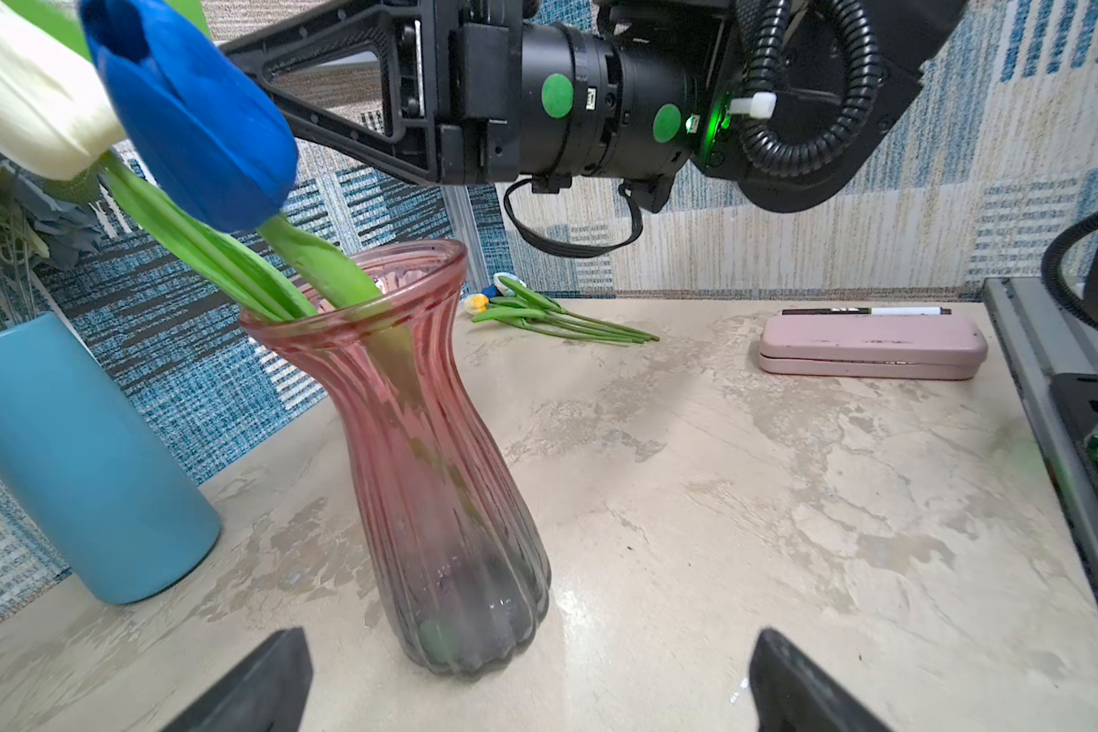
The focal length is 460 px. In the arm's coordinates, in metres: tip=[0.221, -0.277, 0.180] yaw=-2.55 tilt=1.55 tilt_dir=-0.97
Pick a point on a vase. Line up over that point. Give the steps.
Vase: at (462, 567)
Going straight down, the gripper lands: below the picture
Gap right in the picture ~ -0.053 m
Gap up in the picture ~ 0.110 m
Picture right, in the arm's axes = (cos(yaw), sin(yaw)) = (cos(-2.55), sin(-2.55)) = (-0.830, -0.558)
Picture up, in the arm's axes = (-sin(yaw), cos(yaw)) = (0.558, -0.830)
Move = gap right * picture right + gap up * picture up = -0.053 * (-0.830, -0.558) + 0.110 * (0.558, -0.830) = (0.105, -0.062) m
Goal = tip + move = (0.221, -0.277) + (0.105, -0.062) = (0.326, -0.339) m
Distance to move = sqrt(0.105**2 + (-0.062)**2) = 0.122 m
Lined up to begin with (within 0.02 m)? 0.122 >= 0.02, so no
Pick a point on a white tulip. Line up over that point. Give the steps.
White tulip: at (17, 86)
Going straight down, the gripper lands: below the picture
Gap right in the picture ~ -0.109 m
Gap up in the picture ~ 0.087 m
Picture right, in the arm's axes = (cos(yaw), sin(yaw)) = (cos(-2.55), sin(-2.55)) = (-0.830, -0.558)
Picture up, in the arm's axes = (-sin(yaw), cos(yaw)) = (0.558, -0.830)
Move = gap right * picture right + gap up * picture up = -0.109 * (-0.830, -0.558) + 0.087 * (0.558, -0.830) = (0.139, -0.011) m
Goal = tip + move = (0.221, -0.277) + (0.139, -0.011) = (0.360, -0.288) m
Distance to move = sqrt(0.139**2 + (-0.011)**2) = 0.139 m
Lined up to begin with (within 0.02 m)? 0.139 >= 0.02, so no
